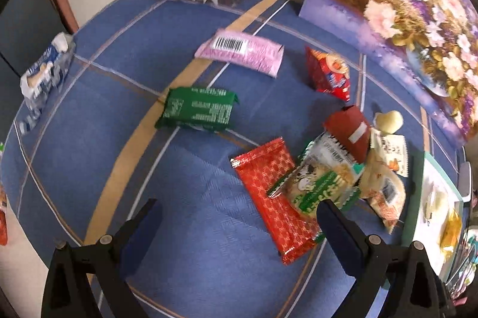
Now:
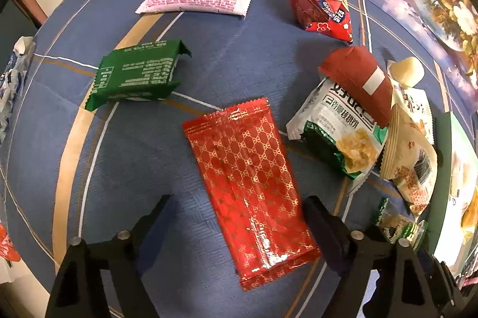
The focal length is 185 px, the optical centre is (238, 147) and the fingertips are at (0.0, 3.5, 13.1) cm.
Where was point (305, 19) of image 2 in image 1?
[316, 85]
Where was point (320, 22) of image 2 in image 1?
[327, 89]
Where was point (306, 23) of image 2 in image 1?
[317, 87]
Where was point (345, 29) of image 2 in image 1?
[344, 92]
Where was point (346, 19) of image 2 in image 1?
[346, 84]
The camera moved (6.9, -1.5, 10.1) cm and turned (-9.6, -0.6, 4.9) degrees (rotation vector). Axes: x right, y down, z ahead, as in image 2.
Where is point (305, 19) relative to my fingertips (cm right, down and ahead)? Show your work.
Match in image 1: (316, 85)
Lens distortion: too large to triangulate
Depth by eye ≈ 13.0 cm
Right of the camera ≈ 6.0 cm
Down from the camera ≈ -11.7 cm
Offset = (right, down, depth) − fingertips = (6.0, -11.7, 13.0) − (0.0, 3.5, 13.1) = (6.0, -15.2, -0.1) cm
Between the fingers? no
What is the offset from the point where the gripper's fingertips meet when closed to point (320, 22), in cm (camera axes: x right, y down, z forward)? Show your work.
Match in image 1: (327, 89)
Lens distortion: too large to triangulate
Depth by eye ≈ 12.6 cm
Right of the camera ≈ 7.4 cm
Down from the camera ≈ -11.4 cm
Offset = (right, down, depth) − fingertips = (7.4, -11.4, 12.6) − (0.0, 3.5, 13.1) = (7.4, -14.9, -0.5) cm
Between the fingers? no
